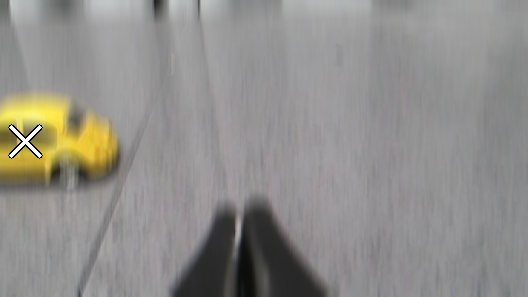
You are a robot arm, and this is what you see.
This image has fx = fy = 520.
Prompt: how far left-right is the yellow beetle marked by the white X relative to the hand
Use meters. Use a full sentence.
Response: Centering the tool tip on the yellow beetle marked by the white X calls for a sideways translation of 0.13 metres left.

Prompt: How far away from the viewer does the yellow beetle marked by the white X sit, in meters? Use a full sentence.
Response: The yellow beetle marked by the white X appears at a camera distance of 0.30 metres.

